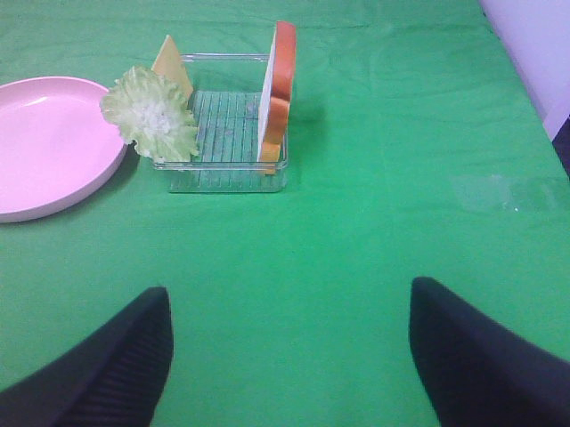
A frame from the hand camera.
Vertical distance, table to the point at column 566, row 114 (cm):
1.9
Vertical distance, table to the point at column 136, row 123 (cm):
6.6
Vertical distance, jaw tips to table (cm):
23.6
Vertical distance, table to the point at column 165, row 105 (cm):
5.3
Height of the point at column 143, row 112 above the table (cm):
6.6
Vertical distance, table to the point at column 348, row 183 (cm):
0.0
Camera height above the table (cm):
34.7
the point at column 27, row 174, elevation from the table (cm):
1.6
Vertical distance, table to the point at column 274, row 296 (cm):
0.0
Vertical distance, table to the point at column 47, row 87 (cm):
2.1
